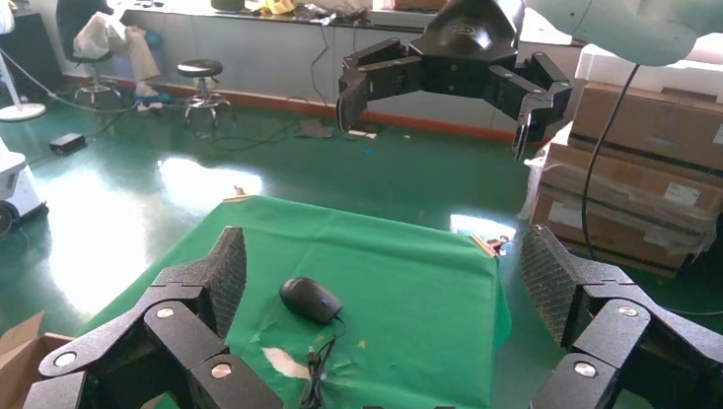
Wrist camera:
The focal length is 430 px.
the point at (8, 399) z distance from camera: 508 mm.
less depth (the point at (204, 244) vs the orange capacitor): Not in this picture.
measured depth of the point at (427, 305): 688 mm.
